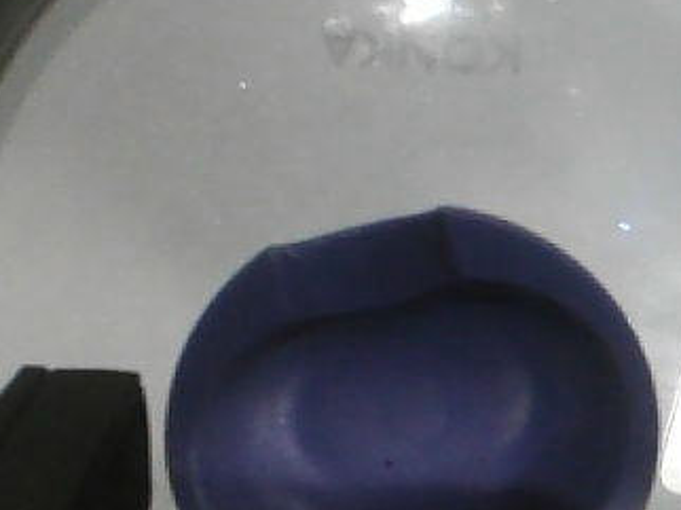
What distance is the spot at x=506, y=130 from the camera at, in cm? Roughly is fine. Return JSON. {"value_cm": 18}
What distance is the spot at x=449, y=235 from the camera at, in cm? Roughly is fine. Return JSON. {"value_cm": 12}
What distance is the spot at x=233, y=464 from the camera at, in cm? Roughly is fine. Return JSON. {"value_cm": 13}
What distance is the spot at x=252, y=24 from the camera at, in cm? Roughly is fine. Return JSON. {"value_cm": 18}
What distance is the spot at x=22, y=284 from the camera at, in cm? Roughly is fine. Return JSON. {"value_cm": 19}
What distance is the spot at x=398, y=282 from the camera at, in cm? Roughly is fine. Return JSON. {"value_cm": 13}
